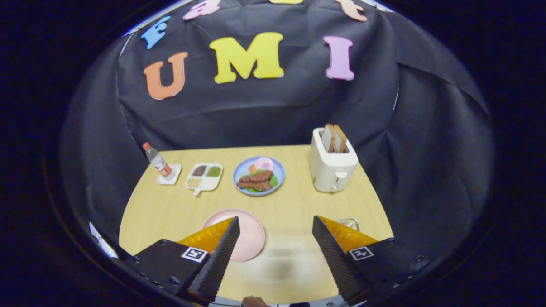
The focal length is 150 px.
Between the point at 203,188 and the pale pink plate at 250,237, the one that comes first in depth is the pale pink plate at 250,237.
Between the point at 190,110 and the white toaster at 332,165, the one that comes first in depth is the white toaster at 332,165.
Between the white divided dish at 205,175 and the black cloth wall at 266,108, the one that comes first in depth is the white divided dish.
Between the point at 400,178 and the white square coaster at 162,181, the one that comes first in depth is the white square coaster at 162,181.
Between the point at 264,161 and the blue plate at 259,175, the one that comes first in depth is the blue plate at 259,175.
Between the light wooden table at 298,204 and the point at 208,65, the one that comes first in depth is the light wooden table at 298,204.
Depth-wise, of the point at 391,86 and the point at 342,220, the nearer is the point at 342,220.
